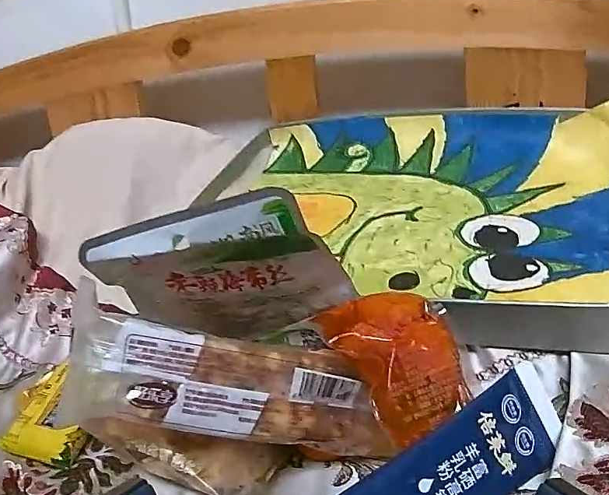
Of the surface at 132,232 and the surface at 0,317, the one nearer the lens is the surface at 132,232.
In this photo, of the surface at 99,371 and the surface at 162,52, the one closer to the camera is the surface at 99,371.
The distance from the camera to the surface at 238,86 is 59 cm.
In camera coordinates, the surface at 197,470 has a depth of 23 cm.
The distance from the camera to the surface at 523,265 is 35 cm.
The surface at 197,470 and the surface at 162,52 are 46 cm apart.
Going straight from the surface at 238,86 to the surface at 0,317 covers 32 cm.
